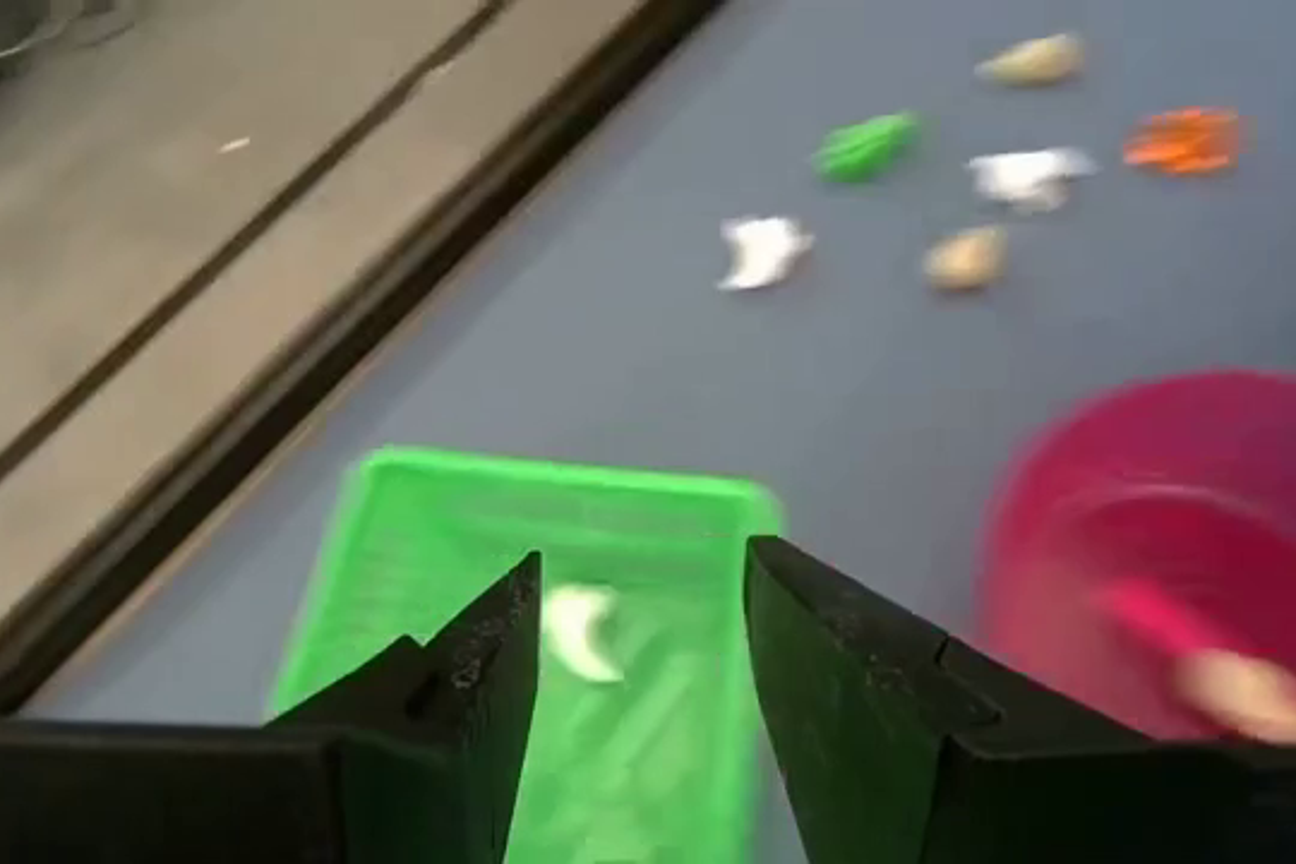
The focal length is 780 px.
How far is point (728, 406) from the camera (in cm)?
26.7
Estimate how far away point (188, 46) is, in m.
2.17
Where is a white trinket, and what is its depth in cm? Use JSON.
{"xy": [584, 630], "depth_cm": 22.6}
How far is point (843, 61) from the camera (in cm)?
33.0
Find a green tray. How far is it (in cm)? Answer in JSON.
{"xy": [476, 541], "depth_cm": 24.2}
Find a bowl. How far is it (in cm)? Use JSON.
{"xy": [1088, 517], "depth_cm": 21.7}
